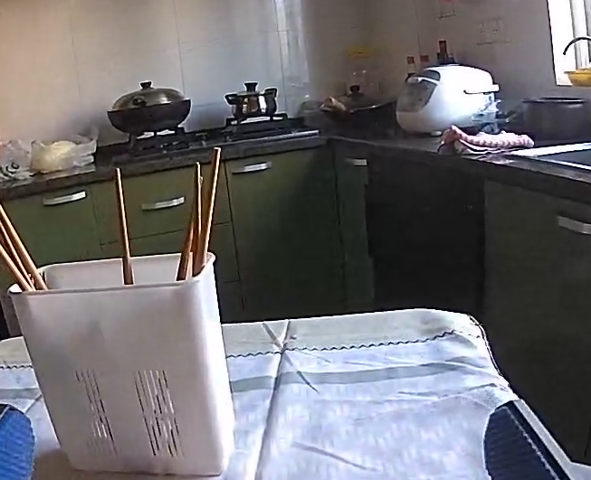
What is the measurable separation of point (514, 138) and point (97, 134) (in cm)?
150.2

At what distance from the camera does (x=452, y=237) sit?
4.408 ft

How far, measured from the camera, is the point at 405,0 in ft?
7.26

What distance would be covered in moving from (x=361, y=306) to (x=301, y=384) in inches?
61.36

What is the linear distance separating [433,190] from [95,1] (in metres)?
1.66

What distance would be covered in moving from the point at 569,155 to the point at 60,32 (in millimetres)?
1990

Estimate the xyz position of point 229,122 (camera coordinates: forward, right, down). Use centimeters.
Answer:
(224.9, -26.7, -48.4)

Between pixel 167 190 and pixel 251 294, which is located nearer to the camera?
pixel 167 190

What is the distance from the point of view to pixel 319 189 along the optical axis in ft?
6.66

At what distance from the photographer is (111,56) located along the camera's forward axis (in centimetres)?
219.2

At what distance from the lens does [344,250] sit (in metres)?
2.10

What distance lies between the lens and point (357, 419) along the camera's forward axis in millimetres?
442

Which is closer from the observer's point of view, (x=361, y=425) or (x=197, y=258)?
(x=197, y=258)

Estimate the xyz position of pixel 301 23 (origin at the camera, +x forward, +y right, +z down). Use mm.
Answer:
(2440, 40, -995)

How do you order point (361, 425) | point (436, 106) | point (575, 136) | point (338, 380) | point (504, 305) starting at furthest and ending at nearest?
point (436, 106) > point (575, 136) > point (504, 305) > point (338, 380) > point (361, 425)

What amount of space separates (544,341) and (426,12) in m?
1.55

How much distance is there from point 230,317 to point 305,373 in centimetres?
155.8

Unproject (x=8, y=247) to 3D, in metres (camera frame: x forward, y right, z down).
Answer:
(0.369, -0.208, 0.004)

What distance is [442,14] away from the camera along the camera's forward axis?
2041 millimetres

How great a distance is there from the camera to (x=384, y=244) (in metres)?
1.72

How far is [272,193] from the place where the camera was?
198.2cm

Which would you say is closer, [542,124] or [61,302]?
[61,302]

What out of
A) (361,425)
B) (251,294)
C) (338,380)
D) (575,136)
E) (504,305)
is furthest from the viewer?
(251,294)
